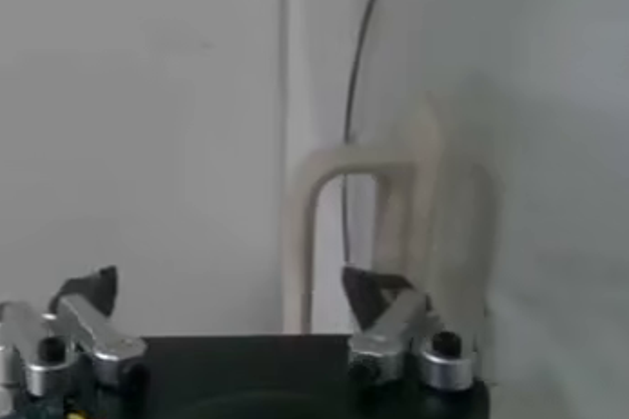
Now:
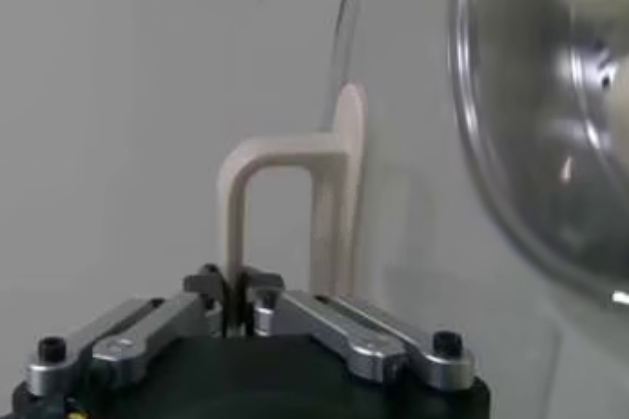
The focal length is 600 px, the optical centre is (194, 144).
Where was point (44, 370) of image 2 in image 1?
on the gripper
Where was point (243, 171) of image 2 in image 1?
moved
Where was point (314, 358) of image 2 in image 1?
on the gripper
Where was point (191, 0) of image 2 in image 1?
out of view
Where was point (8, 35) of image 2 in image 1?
out of view
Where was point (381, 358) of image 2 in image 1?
on the gripper
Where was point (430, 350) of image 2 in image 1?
on the gripper
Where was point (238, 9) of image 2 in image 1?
out of view
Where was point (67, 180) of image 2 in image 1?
out of view
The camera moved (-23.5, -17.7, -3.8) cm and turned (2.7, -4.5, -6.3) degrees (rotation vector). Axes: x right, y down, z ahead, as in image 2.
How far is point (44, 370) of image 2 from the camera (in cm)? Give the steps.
Match in image 1: it moves with the camera, so can't triangulate
Estimated depth ≈ 14.4 cm
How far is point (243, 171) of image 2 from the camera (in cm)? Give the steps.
Match in image 1: it moved, so can't triangulate
Estimated depth ≈ 23.4 cm
